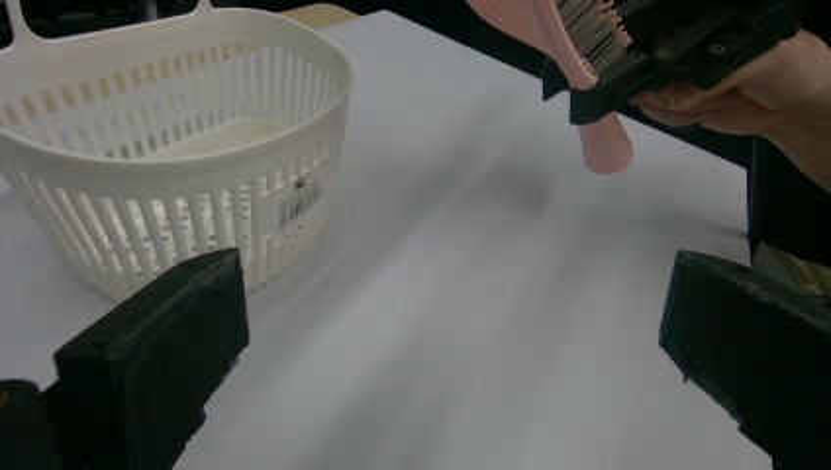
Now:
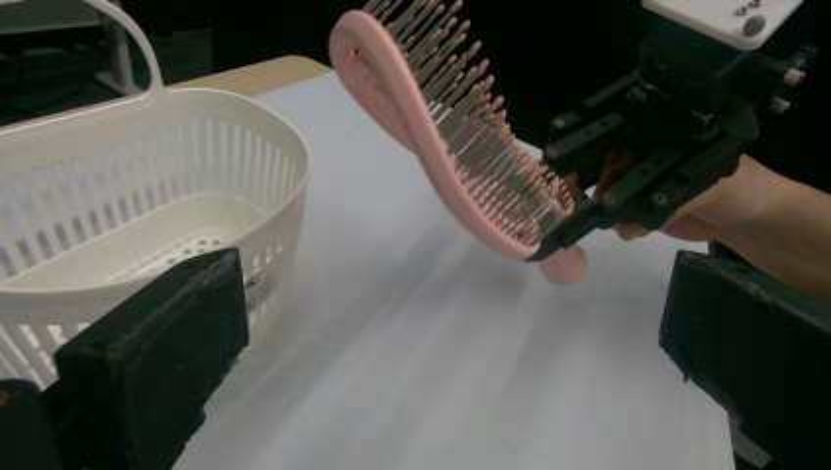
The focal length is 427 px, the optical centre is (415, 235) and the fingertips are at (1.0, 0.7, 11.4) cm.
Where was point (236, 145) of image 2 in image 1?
[278, 69]
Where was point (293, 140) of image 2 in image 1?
[334, 56]
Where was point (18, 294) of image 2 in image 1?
[83, 163]
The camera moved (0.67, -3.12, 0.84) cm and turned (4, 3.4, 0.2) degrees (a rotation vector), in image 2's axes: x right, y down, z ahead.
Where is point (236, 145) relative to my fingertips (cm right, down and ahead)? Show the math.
Same point in image 1: (278, 69)
Lens distortion: small
Without the rotation = (278, 69) rotated by (-4, -3.4, -0.2) degrees = (253, 100)
Disparity in y = 100 − 145 = -45 px
Pixels from centre = 100 − 235 = -135 px
Depth = (focal length × move down − pixels from centre × move ahead) / disparity = (427 × (-3.12) − (-135) × 0.84) / (-45) = (-1332.24 − (-113.4)) / (-45) = -1218.84 / (-45) = 27.1 cm
Right of the camera = (x − centre x) × depth / focal length = (236 − 415) × 27.1 / 427 = -11.4 cm
Down from the camera = (y − centre y) × depth / focal length = (145 − 235) × 27.1 / 427 = -5.7 cm
Offset = (right, down, depth) − fingertips = (-11.4, -5.7, 27.1) − (1.0, 0.7, 11.4) = (-12.4, -6.4, 15.7) cm
Is that point where the fingertips would close? no
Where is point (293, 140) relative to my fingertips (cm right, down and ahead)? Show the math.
Same point in image 1: (334, 56)
Lens distortion: small
Without the rotation = (334, 56) rotated by (-4, -3.4, -0.2) degrees = (309, 88)
Disparity in y = 88 − 140 = -52 px
Pixels from centre = 88 − 235 = -147 px
Depth = (focal length × move down − pixels from centre × move ahead) / disparity = (427 × (-3.12) − (-147) × 0.84) / (-52) = (-1332.24 − (-123.48)) / (-52) = -1208.76 / (-52) = 23.2 cm
Right of the camera = (x − centre x) × depth / focal length = (293 − 415) × 23.2 / 427 = -6.6 cm
Down from the camera = (y − centre y) × depth / focal length = (140 − 235) × 23.2 / 427 = -5.2 cm
Offset = (right, down, depth) − fingertips = (-6.6, -5.2, 23.2) − (1.0, 0.7, 11.4) = (-7.6, -5.9, 11.8) cm
Is that point where the fingertips would close? no
